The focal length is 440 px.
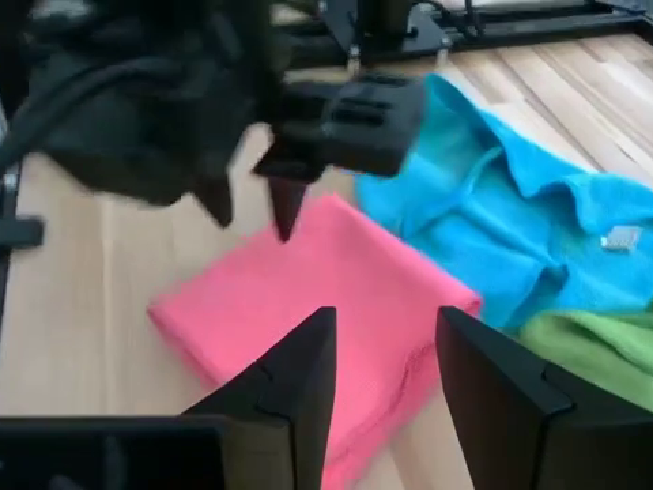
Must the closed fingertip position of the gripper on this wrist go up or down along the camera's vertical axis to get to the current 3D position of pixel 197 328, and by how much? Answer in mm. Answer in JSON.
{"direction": "down", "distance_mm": 29}

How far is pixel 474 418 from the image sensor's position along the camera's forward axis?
0.081 meters

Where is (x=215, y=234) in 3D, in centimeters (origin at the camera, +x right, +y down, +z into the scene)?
(-7.9, -0.7, 32.2)

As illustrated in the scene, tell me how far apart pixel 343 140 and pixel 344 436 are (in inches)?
5.91

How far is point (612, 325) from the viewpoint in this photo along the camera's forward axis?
9.07 inches

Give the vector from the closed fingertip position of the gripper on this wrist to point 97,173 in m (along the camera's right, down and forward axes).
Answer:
(-0.092, -0.043, 0.039)

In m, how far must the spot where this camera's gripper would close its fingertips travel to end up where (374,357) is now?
0.145

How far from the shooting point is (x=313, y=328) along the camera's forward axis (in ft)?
0.294

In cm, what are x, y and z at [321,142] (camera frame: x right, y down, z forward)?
(-0.2, -4.0, 17.1)

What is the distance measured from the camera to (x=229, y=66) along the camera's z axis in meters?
0.171

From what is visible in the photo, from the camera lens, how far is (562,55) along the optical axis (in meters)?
0.520

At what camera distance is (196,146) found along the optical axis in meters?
0.152

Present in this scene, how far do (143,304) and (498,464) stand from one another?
10.13 inches

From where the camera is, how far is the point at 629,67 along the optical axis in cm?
50.9

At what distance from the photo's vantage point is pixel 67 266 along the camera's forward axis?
30.2cm

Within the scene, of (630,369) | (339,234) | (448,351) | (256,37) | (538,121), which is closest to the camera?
(448,351)

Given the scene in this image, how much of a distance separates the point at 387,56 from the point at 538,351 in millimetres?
346

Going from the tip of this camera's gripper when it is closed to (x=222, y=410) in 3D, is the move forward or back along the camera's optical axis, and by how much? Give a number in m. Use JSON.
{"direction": "back", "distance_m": 0.050}

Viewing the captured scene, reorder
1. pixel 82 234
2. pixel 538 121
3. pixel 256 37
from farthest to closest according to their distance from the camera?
pixel 538 121 → pixel 82 234 → pixel 256 37

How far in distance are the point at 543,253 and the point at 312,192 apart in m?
0.177

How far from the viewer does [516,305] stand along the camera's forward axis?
9.96 inches

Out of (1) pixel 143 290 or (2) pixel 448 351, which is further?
(1) pixel 143 290

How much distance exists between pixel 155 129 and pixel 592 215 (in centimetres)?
30.9

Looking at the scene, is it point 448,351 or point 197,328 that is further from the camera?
point 197,328

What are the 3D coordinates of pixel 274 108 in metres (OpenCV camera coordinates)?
(-0.023, -0.060, 0.194)

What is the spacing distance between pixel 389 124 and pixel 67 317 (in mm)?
233

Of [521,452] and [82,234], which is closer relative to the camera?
[521,452]
